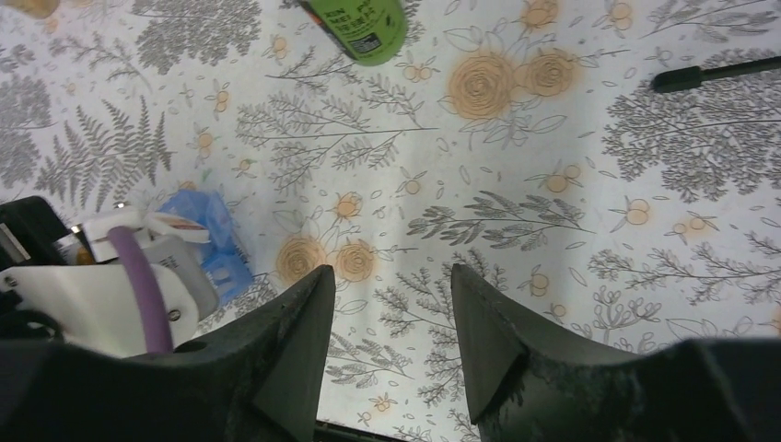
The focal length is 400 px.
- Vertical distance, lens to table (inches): 10.1
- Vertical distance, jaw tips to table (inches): 4.5
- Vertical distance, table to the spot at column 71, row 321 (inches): 5.5
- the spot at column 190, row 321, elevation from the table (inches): 4.5
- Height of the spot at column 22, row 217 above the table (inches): 5.3
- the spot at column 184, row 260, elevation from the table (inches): 4.5
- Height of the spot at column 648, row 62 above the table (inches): 0.0
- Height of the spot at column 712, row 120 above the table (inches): 0.0
